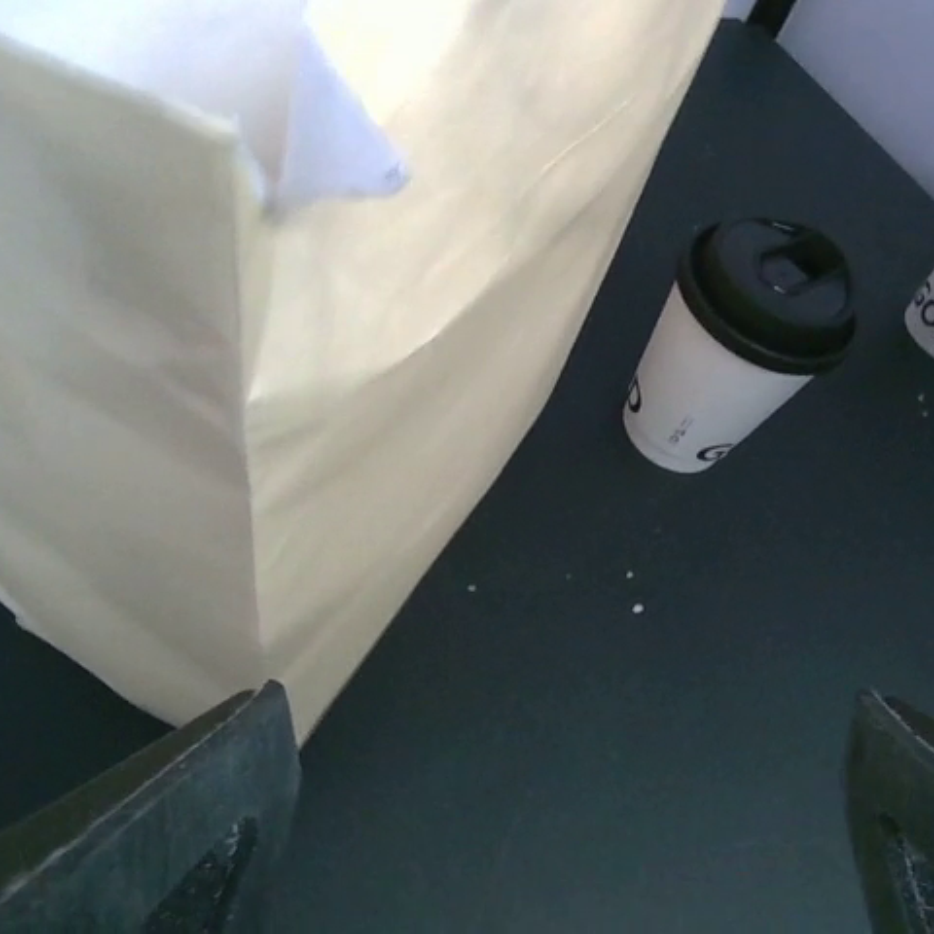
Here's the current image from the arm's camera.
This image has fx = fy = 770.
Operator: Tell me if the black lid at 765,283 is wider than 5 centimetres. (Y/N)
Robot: Y
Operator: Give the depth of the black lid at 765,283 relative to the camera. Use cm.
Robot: Depth: 32.6 centimetres.
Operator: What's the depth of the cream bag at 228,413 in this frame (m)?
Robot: It's about 0.095 metres away.
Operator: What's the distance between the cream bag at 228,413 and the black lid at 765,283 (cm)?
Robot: Just about 27.4 centimetres.
